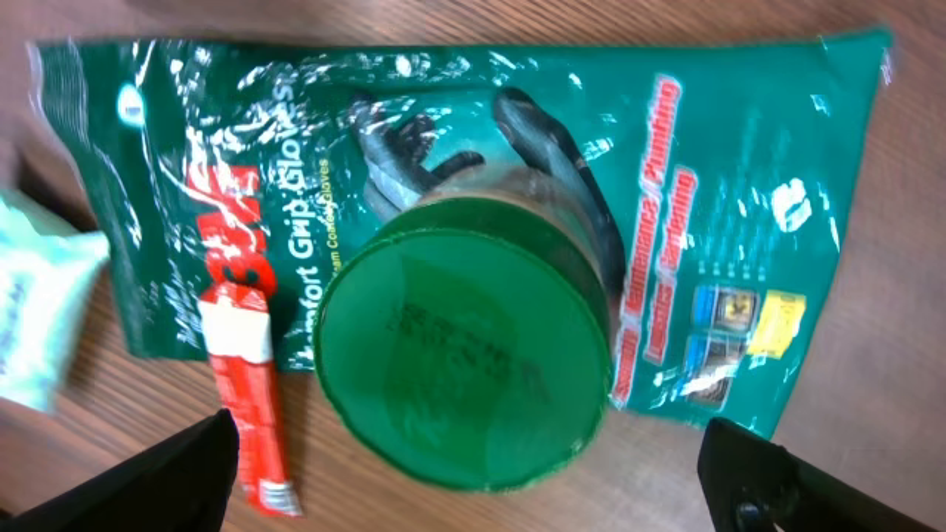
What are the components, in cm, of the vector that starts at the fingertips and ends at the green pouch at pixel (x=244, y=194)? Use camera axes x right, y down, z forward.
(-8.5, -6.2, 8.8)
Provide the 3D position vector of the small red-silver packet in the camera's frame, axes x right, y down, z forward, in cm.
(-9.5, 1.9, 19.3)
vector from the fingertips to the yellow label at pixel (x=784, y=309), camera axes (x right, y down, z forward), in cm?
(10.4, -2.0, 6.2)
